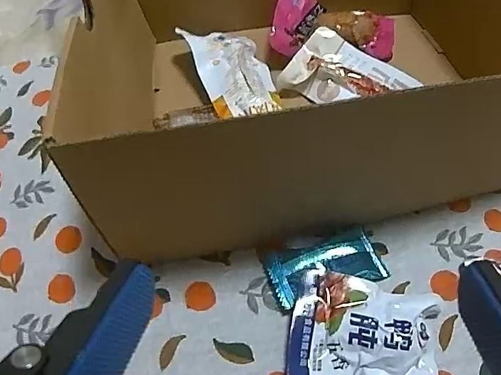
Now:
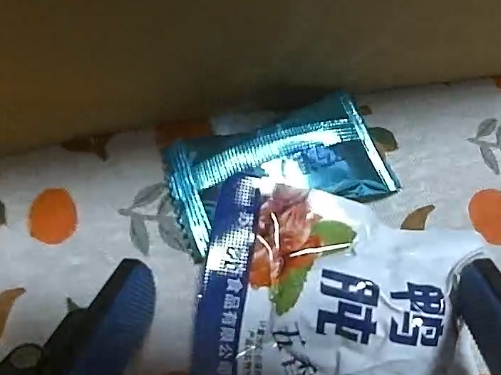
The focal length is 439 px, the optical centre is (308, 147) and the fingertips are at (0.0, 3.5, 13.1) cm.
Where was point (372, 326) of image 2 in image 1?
[375, 340]
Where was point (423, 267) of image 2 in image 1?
[403, 312]
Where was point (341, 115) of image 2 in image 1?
[356, 238]
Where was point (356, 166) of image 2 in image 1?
[366, 263]
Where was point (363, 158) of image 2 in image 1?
[369, 260]
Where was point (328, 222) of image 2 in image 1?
[354, 290]
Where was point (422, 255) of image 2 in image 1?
[403, 306]
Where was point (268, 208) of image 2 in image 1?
[323, 285]
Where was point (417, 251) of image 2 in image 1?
[400, 304]
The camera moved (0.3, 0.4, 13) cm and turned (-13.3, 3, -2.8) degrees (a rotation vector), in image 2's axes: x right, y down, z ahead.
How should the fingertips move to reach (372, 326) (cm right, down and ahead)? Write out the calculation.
Same point in image 1: (375, 340)
Lens distortion: too large to triangulate
Depth ≈ 10.8 cm
Right of the camera ≈ 1.7 cm
Down from the camera ≈ 4.7 cm
Offset = (right, down, depth) − fingertips = (1.7, 4.7, 10.8) − (0.0, 3.5, 13.1) = (1.7, 1.2, -2.3) cm
Would closing now pinch that exact spot? maybe
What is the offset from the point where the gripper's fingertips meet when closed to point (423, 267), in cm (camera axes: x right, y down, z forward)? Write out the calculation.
Same point in image 1: (403, 312)
Lens distortion: too large to triangulate
Depth ≈ 11.7 cm
Right of the camera ≈ 3.2 cm
Down from the camera ≈ 3.4 cm
Offset = (right, down, depth) − fingertips = (3.2, 3.4, 11.7) − (0.0, 3.5, 13.1) = (3.2, -0.1, -1.4) cm
Would closing now pinch that exact spot? maybe
